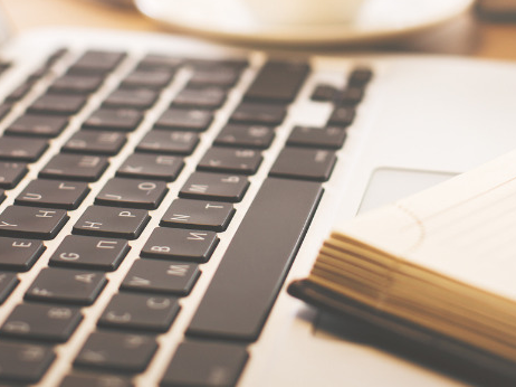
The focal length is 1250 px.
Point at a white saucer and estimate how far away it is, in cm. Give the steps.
Pixel: (376, 19)
Endpoints: (135, 5), (474, 0)
Span in pixels = sqrt((474 - 135)**2 + (5 - 0)**2) = 339 px
Physical span ~ 14.1 cm
Distance = focal length * physical span / span in pixels = 1250 * 14.1 / 339 = 52.0 cm
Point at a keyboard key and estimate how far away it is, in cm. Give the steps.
Pixel: (256, 262)
Endpoints: (216, 337), (302, 179)
Span in pixels = sqrt((302 - 216)**2 + (337 - 179)**2) = 180 px
Physical span ~ 4.8 cm
Distance = focal length * physical span / span in pixels = 1250 * 4.8 / 180 = 33.3 cm
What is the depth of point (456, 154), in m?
0.399
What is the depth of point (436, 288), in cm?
31.0
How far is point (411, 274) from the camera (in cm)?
31.3
